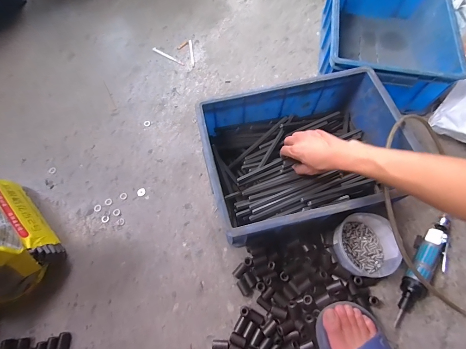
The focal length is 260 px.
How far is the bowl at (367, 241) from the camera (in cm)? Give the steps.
Edges: (332, 247), (398, 247)
True span across the view ≈ 13.4 cm
Span in the image = 398 − 332 = 66 px
Depth = focal length × true span / span in the image = 260 × 13.4 / 66 = 52.8 cm
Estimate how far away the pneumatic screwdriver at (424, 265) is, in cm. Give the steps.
Edges: (438, 220), (399, 326)
True span across the view ≈ 23.1 cm
Span in the image = √((438 − 399)² + (326 − 220)²) = 113 px
Depth = focal length × true span / span in the image = 260 × 23.1 / 113 = 53.2 cm
